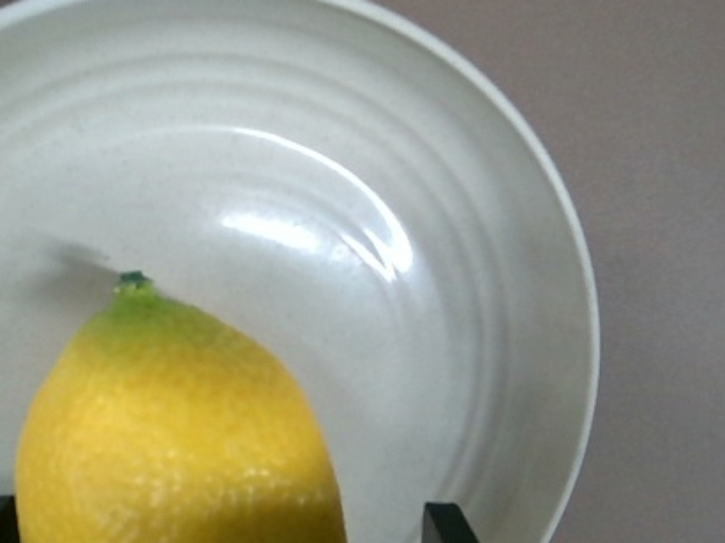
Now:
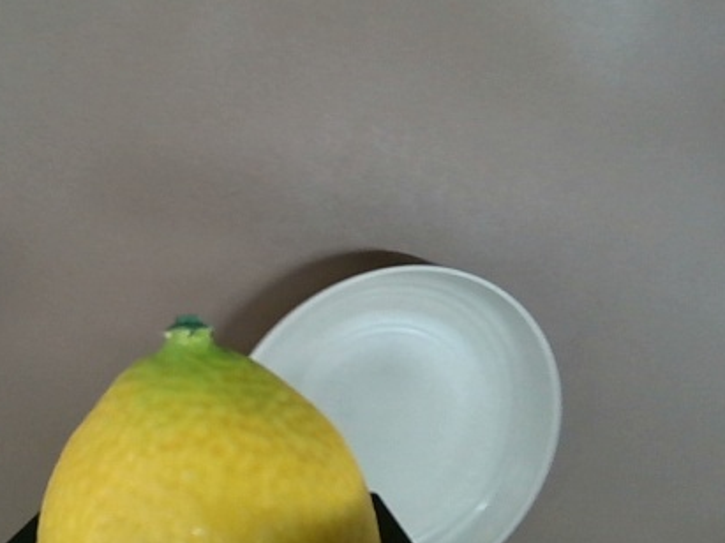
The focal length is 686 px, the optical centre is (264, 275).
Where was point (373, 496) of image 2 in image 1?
moved
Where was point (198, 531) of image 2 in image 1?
moved
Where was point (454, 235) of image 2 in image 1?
out of view
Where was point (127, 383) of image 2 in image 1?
moved
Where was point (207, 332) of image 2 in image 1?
moved
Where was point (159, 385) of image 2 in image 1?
moved
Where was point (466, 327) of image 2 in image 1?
[434, 161]
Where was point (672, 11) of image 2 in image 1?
out of view
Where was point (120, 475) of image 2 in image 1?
moved
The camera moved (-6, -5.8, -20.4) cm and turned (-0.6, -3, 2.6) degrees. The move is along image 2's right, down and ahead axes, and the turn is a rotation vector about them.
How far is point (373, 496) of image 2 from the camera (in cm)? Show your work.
Match in image 1: it moved, so can't triangulate
Depth ≈ 15.0 cm
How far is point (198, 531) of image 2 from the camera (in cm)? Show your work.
Match in image 1: it moved, so can't triangulate
Depth ≈ 9.8 cm
